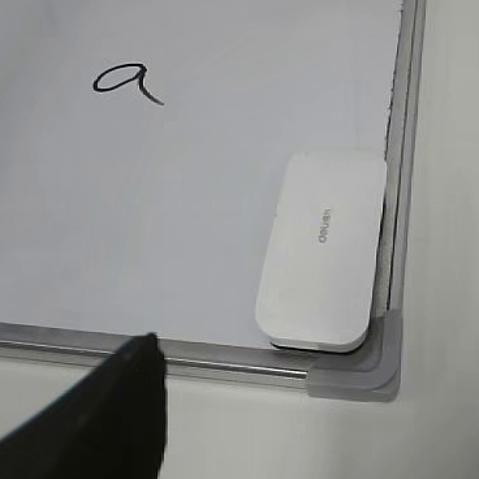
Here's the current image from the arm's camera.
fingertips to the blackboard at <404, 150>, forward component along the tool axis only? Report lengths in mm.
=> 324
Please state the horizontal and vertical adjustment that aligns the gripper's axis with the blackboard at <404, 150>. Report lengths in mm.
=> 59 to the right, 50 down
